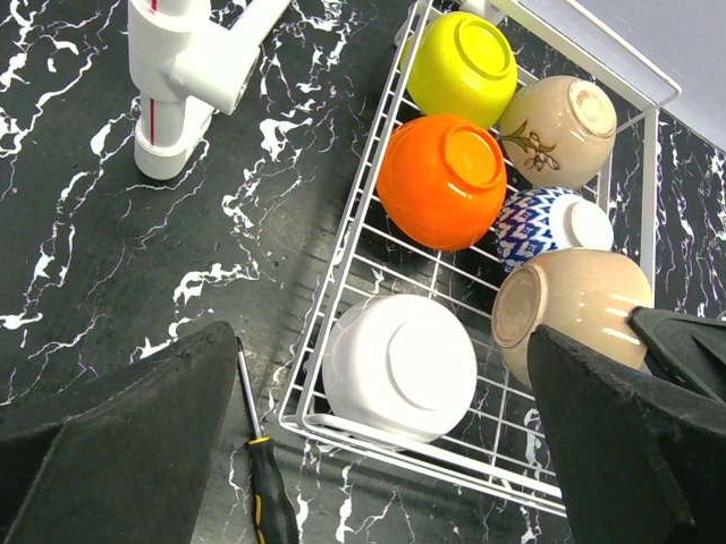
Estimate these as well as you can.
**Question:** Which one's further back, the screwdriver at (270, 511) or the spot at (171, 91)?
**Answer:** the screwdriver at (270, 511)

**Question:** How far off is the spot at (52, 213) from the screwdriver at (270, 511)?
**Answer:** 24.6 cm

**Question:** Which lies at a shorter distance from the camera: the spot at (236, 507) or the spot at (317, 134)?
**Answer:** the spot at (236, 507)

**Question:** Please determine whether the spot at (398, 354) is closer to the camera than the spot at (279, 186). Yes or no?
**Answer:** yes

